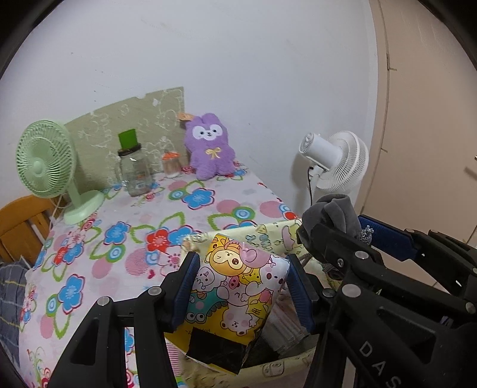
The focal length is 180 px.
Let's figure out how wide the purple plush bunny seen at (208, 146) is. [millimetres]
120mm

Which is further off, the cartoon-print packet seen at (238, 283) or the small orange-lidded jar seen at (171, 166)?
The small orange-lidded jar

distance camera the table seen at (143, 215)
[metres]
0.397m

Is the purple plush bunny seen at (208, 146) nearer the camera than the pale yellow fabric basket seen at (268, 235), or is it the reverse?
The pale yellow fabric basket

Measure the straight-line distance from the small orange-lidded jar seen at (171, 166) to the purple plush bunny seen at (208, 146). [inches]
5.2in

